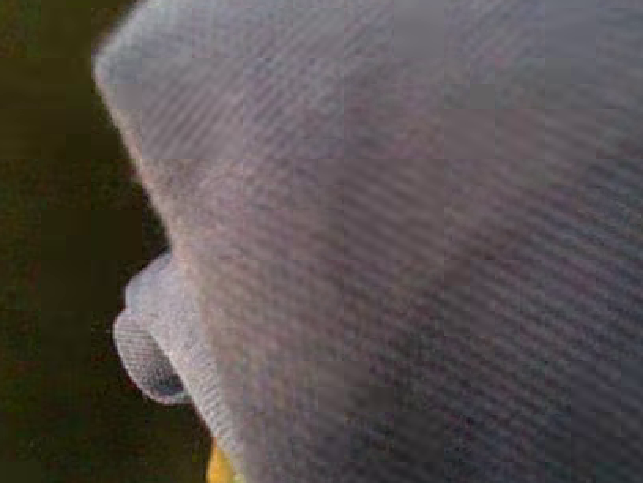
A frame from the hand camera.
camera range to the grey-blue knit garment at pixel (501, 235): 6 centimetres
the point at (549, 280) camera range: 6 centimetres
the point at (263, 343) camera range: 6 centimetres
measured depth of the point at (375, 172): 6 centimetres
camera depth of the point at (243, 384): 6 centimetres
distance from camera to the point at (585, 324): 6 centimetres
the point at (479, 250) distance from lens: 6 centimetres
